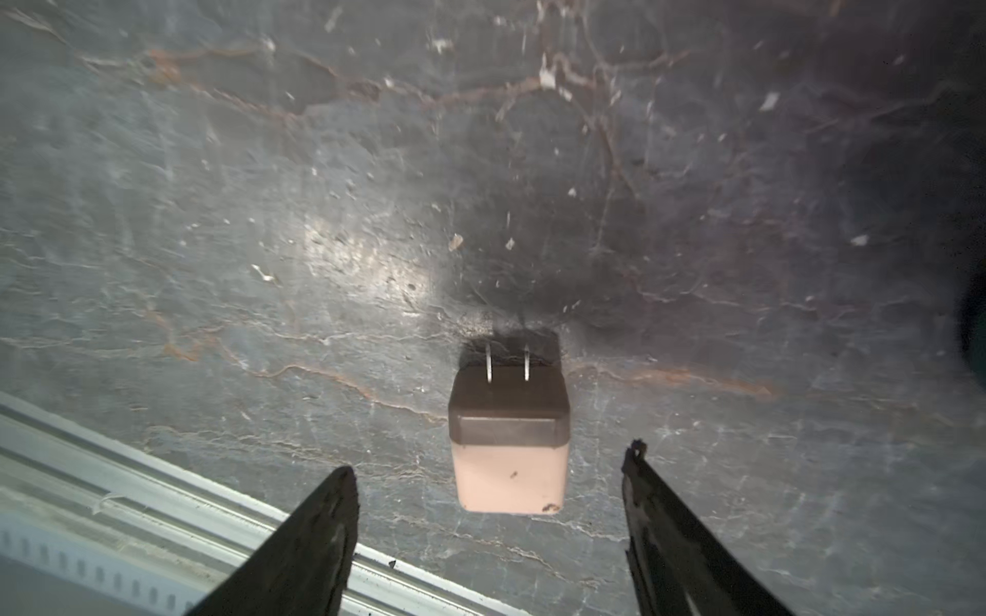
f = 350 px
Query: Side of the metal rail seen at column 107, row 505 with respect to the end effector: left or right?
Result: left
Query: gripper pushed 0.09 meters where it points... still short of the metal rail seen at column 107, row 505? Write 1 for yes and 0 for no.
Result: 0
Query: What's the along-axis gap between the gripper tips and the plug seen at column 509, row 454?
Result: Close to 0.8 inches.
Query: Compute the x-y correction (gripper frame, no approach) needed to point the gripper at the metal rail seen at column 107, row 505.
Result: You'd move 8.0 inches left and 3.4 inches down.
